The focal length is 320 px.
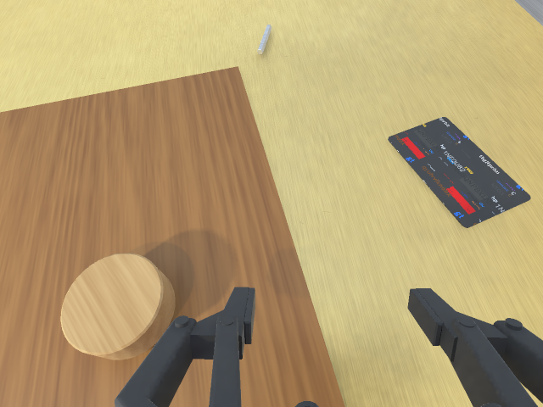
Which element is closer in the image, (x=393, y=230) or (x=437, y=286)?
(x=437, y=286)

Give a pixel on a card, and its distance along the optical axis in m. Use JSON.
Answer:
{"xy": [458, 171], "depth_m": 0.220}

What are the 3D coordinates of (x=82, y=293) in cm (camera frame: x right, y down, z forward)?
(-9.7, 4.6, 16.2)

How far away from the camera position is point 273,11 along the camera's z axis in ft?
1.145

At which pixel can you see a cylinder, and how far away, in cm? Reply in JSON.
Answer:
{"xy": [118, 307], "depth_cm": 15.7}

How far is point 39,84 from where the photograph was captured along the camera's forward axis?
299 mm

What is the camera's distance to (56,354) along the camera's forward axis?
0.168 m

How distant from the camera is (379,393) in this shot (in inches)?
6.04

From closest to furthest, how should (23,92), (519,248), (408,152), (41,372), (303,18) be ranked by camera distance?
(41,372) < (519,248) < (408,152) < (23,92) < (303,18)

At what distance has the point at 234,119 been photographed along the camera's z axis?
257mm

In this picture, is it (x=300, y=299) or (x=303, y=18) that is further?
(x=303, y=18)

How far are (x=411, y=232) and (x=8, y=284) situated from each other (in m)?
0.248

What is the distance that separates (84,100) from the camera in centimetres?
27.9

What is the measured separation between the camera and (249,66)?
298 millimetres

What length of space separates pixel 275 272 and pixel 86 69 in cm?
27.8

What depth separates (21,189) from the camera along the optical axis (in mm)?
229

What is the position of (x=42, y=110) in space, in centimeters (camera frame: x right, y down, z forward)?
(-19.8, -8.1, 27.4)

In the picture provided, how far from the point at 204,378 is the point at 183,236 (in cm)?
8.3

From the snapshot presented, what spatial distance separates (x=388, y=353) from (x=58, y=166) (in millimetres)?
256
